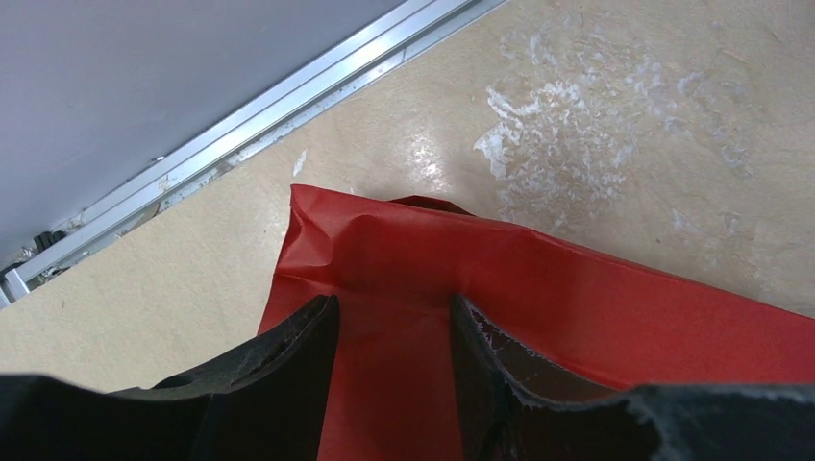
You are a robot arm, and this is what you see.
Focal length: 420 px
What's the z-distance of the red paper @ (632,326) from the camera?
Estimated at 182 mm.
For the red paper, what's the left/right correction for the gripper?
It comes to 105 mm to the right.
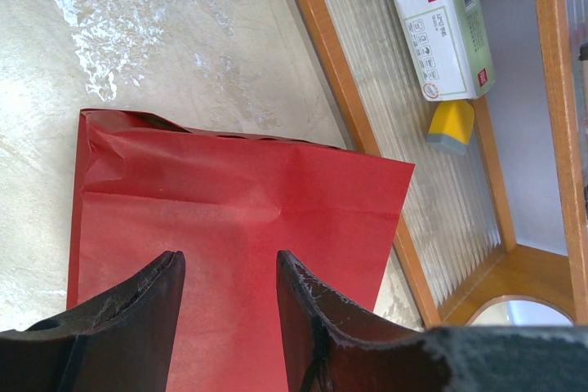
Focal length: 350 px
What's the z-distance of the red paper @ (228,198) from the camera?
Estimated at 225 mm.
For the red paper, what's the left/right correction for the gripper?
It comes to 4 mm to the left.
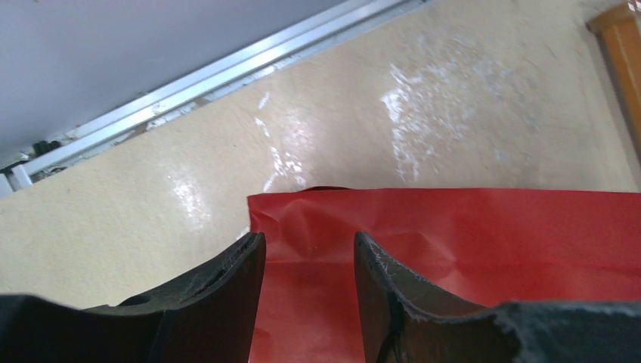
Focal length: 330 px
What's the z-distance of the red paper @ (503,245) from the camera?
Estimated at 208 mm.
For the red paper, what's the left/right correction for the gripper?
It comes to 122 mm to the right.
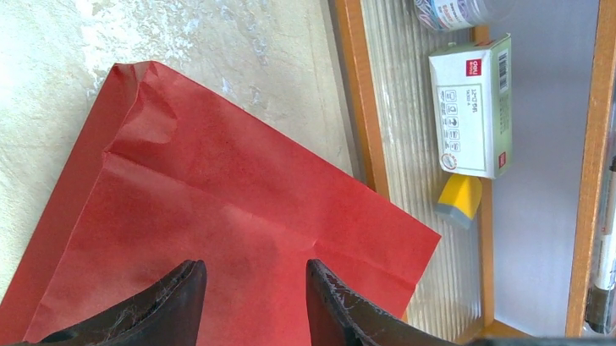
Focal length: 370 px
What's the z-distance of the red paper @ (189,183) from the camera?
Estimated at 161 mm.
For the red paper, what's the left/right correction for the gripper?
It comes to 30 mm to the left.
